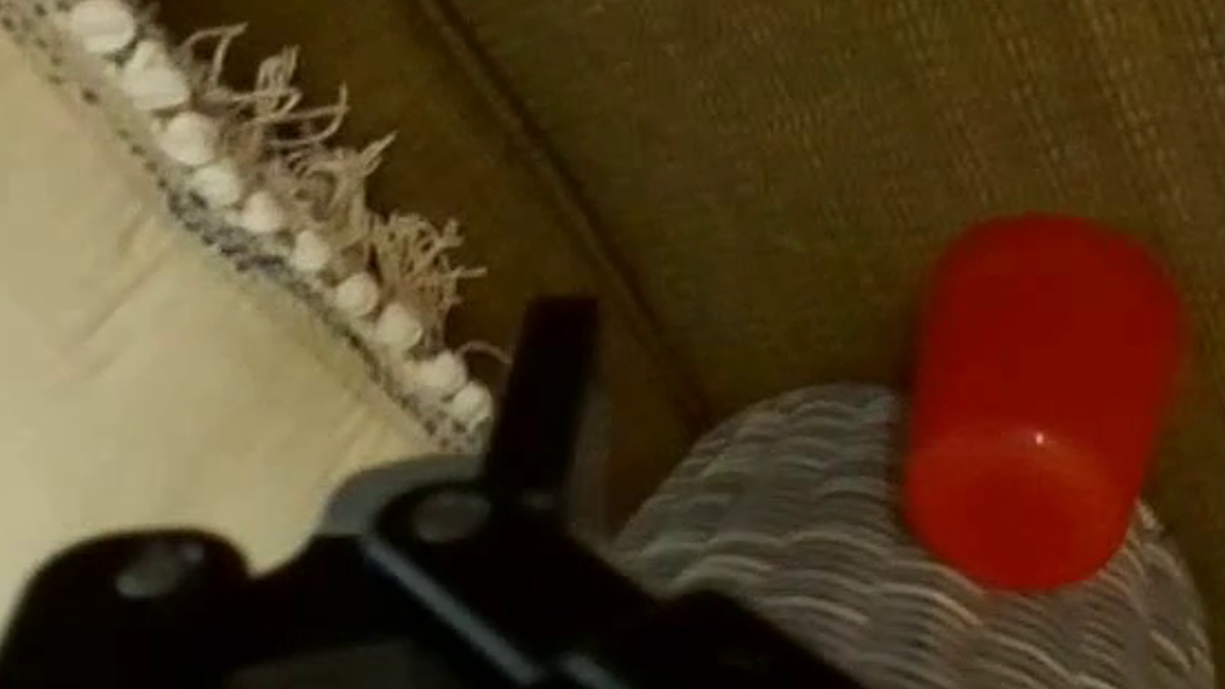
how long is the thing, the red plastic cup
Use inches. approximately 4 inches
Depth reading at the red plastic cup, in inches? approximately 17 inches
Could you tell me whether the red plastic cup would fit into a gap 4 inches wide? yep
